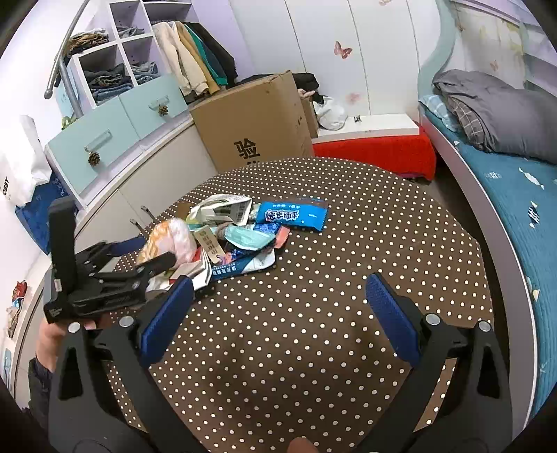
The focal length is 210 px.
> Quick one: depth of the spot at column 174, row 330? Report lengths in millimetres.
81 millimeters
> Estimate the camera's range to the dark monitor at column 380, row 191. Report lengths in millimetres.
I can't answer that: there isn't a dark monitor in the photo.
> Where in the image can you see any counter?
column 330, row 296
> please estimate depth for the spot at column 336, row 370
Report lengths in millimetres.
133 millimeters
